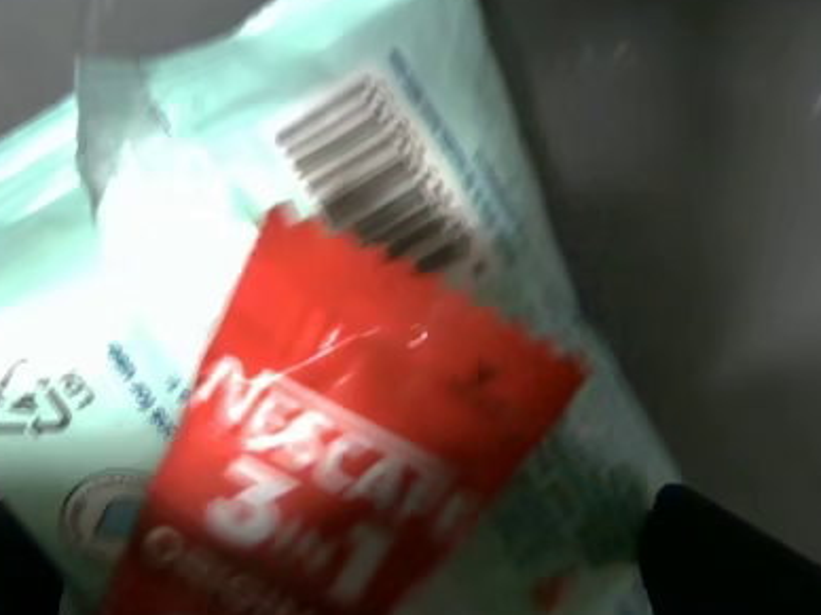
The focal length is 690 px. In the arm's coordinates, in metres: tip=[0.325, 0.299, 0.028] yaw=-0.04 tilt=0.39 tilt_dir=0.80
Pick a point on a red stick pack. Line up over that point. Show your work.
Red stick pack: at (377, 400)
Going straight down, the gripper lands at: (342, 525)
Offset right in the picture ≈ -0.002 m
Offset up in the picture ≈ 0.026 m
Picture right, in the arm's axes = (cos(yaw), sin(yaw)) = (cos(-0.04), sin(-0.04)) = (0.999, -0.040)
Picture up, in the arm's axes = (-sin(yaw), cos(yaw)) = (0.040, 0.999)
Move = offset right × picture right + offset up × picture up = -0.002 × (0.999, -0.040) + 0.026 × (0.040, 0.999) = (-0.001, 0.026) m
New position = tip + move = (0.325, 0.299) + (-0.001, 0.026) = (0.324, 0.325) m
Length of the move = √((-0.001)² + 0.026²) = 0.026 m
Lined up to begin with (within 0.02 m)? 0.026 ≥ 0.02, so no
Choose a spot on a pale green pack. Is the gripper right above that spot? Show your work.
Pale green pack: at (335, 113)
Going straight down, the gripper lands at: (342, 525)
Offset right in the picture ≈ -0.003 m
Offset up in the picture ≈ 0.055 m
Picture right, in the arm's axes = (cos(yaw), sin(yaw)) = (cos(-0.04), sin(-0.04)) = (0.999, -0.040)
Picture up, in the arm's axes = (-sin(yaw), cos(yaw)) = (0.040, 0.999)
Move = offset right × picture right + offset up × picture up = -0.003 × (0.999, -0.040) + 0.055 × (0.040, 0.999) = (-0.001, 0.055) m
New position = tip + move = (0.325, 0.299) + (-0.001, 0.055) = (0.324, 0.354) m
Length of the move = √((-0.001)² + 0.055²) = 0.055 m
Lined up (within 0.02 m)? 0.055 ≥ 0.02, so no
